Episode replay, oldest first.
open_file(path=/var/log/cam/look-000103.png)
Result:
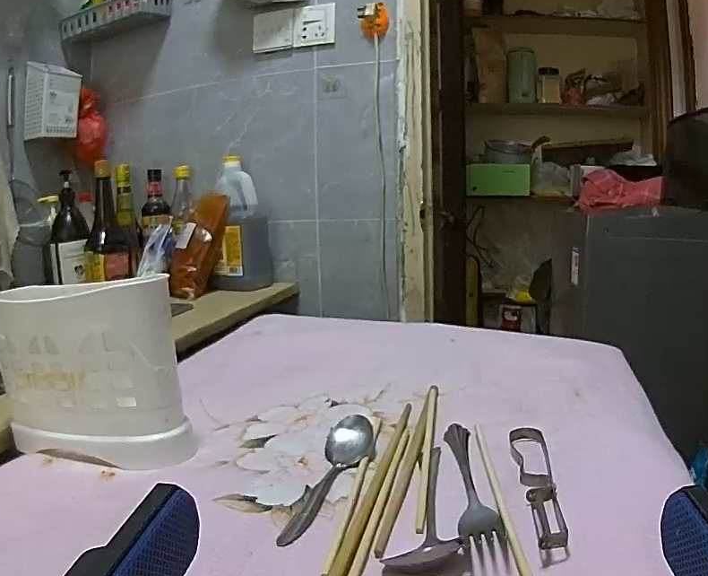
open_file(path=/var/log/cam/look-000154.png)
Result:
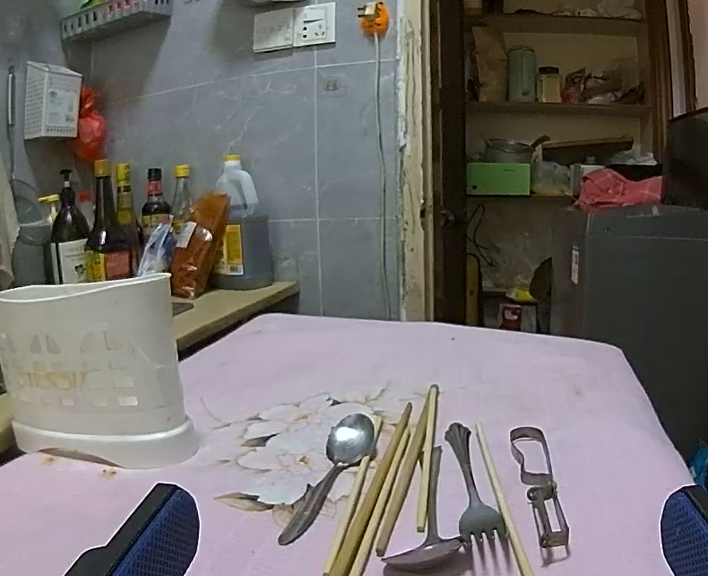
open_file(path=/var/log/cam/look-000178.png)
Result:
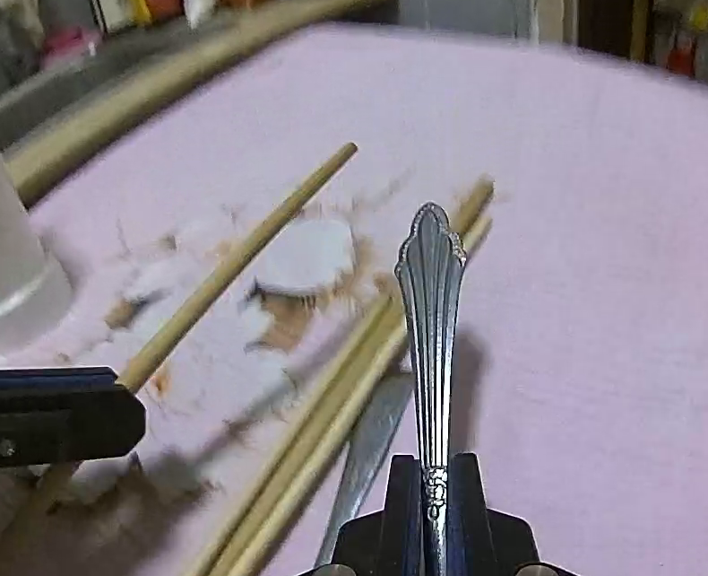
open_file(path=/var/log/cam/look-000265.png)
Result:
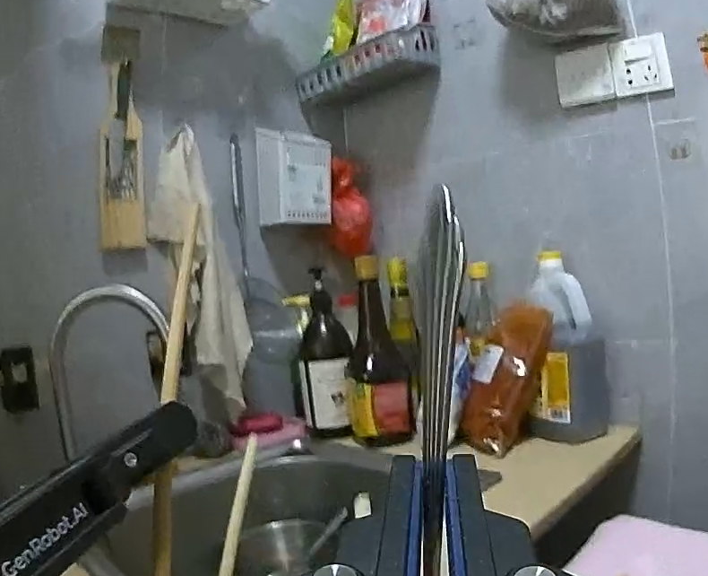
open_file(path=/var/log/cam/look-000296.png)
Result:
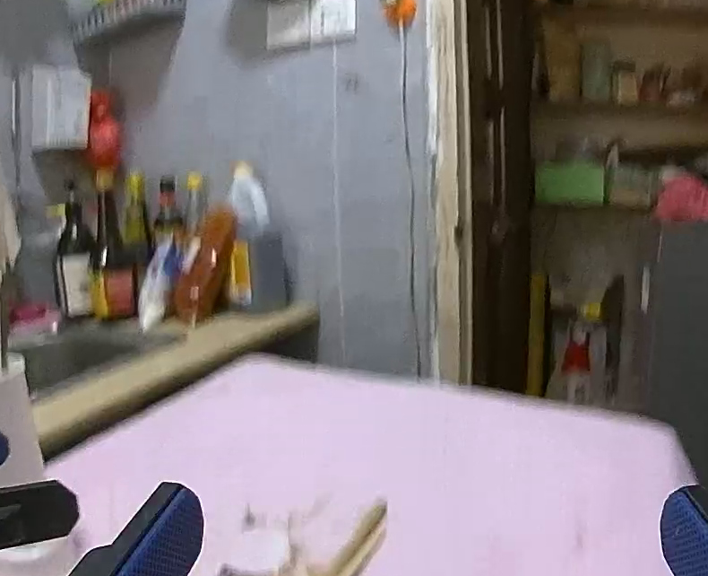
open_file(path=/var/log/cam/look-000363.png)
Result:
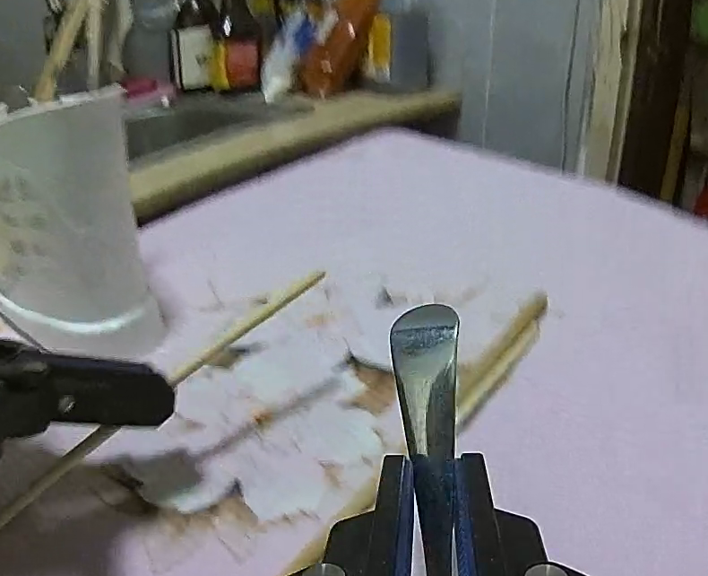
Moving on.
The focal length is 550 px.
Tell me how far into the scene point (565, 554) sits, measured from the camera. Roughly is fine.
It's 157 mm away.

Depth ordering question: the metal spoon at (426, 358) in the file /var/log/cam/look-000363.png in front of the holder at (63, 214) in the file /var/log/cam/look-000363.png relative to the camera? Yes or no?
Yes.

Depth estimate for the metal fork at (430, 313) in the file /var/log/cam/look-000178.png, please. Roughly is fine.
I'd say 124 mm.

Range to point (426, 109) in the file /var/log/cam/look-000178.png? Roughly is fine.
The depth is 322 mm.

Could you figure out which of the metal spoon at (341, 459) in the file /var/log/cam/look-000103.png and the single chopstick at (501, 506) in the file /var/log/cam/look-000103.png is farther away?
It's the metal spoon.

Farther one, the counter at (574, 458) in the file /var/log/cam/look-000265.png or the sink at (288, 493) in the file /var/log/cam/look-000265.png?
I'd go with the sink.

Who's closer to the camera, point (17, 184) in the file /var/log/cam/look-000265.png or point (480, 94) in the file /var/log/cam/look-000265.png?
Point (17, 184) in the file /var/log/cam/look-000265.png is nearer.

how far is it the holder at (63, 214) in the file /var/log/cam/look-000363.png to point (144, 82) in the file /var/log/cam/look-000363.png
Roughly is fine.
Close to 811 mm.

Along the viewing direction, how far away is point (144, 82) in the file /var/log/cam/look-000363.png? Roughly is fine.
Roughly 919 mm from the viewpoint.

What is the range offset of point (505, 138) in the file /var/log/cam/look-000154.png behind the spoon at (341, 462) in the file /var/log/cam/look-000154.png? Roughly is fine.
by 1777 mm

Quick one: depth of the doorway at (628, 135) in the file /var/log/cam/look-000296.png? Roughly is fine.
I'd say 1814 mm.

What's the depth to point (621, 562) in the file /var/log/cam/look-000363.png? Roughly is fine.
The camera is 150 mm from point (621, 562) in the file /var/log/cam/look-000363.png.

